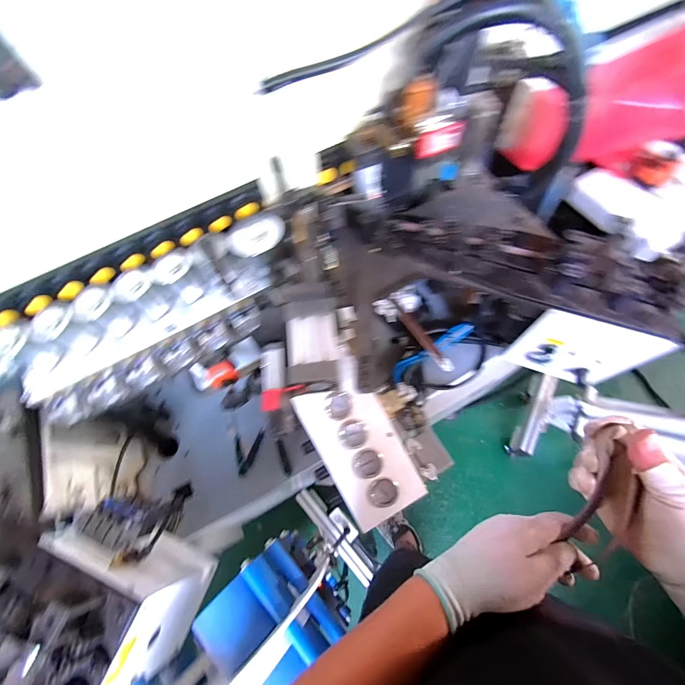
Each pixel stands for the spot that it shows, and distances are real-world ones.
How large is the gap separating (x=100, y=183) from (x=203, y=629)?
124.6cm

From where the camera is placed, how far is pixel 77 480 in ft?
2.221

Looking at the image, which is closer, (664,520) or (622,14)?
(664,520)

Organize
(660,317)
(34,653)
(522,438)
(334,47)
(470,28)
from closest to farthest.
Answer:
(34,653), (470,28), (660,317), (334,47), (522,438)

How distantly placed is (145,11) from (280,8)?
1.245 feet

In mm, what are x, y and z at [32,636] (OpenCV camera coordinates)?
(-346, 328, 365)

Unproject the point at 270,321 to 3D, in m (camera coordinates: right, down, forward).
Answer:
(-0.118, -0.034, 0.532)

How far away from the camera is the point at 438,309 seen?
899 millimetres

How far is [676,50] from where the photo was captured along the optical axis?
775 millimetres

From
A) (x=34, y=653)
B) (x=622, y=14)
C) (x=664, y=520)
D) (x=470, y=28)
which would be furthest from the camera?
(x=622, y=14)

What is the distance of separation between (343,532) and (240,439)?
21.10 inches

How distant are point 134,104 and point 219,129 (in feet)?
0.819

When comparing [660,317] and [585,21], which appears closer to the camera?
[660,317]

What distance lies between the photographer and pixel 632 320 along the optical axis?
0.550 meters

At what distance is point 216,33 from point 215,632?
1463 millimetres

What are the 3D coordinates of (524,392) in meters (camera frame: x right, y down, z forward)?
(0.769, 0.211, 1.382)

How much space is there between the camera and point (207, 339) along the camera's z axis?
2.034ft

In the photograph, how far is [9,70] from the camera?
0.343 metres

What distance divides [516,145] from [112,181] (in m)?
1.211

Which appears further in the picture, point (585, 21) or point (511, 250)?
point (585, 21)

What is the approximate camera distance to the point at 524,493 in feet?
4.356

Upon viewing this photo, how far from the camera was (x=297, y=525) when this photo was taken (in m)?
1.106

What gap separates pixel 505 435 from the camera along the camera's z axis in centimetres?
139.5
